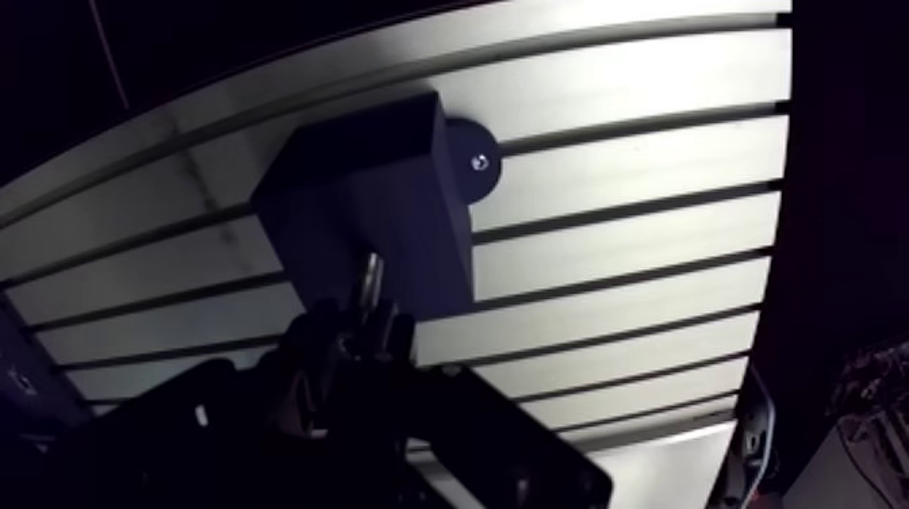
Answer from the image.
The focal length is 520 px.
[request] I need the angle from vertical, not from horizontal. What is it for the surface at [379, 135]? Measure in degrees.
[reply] about 0 degrees
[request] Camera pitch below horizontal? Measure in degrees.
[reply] about 53 degrees
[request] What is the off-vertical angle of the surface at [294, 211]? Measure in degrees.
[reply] about 87 degrees
